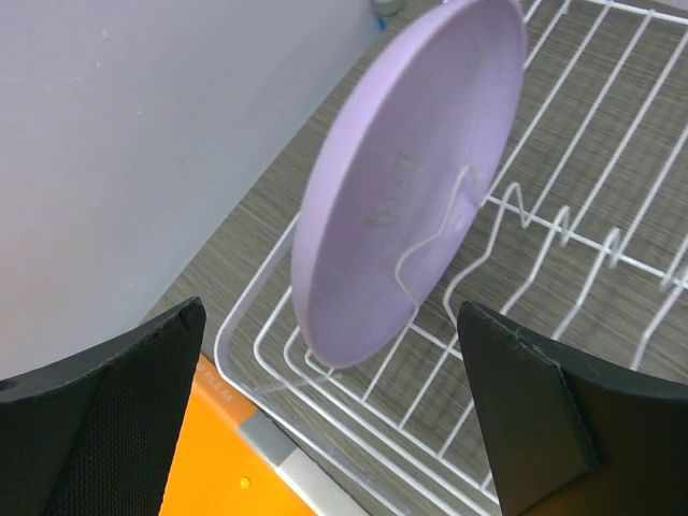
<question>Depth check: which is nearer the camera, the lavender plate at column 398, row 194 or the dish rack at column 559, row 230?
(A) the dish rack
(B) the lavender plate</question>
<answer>B</answer>
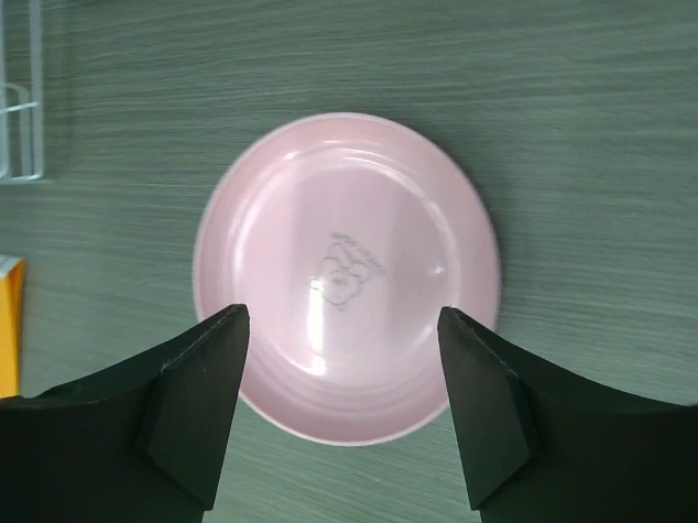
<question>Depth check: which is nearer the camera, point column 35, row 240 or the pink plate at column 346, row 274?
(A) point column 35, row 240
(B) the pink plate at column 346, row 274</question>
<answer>B</answer>
